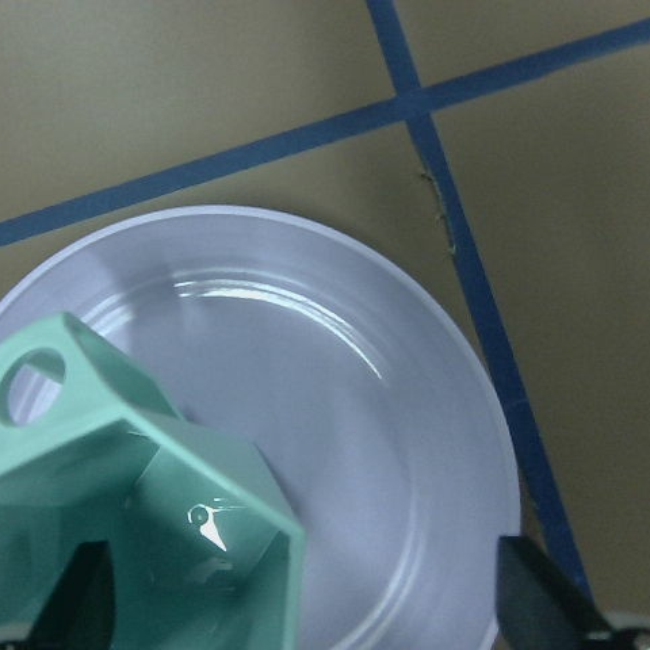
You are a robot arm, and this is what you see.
- How far away does the plate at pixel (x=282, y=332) sit from the point where this was shot?
- 22.7 centimetres
- How far do I need to slide sideways to line up with the plate?
- left 0.2 centimetres
- by how far is the plate above or below the gripper axis in the wrist cam image
- up 4.8 centimetres
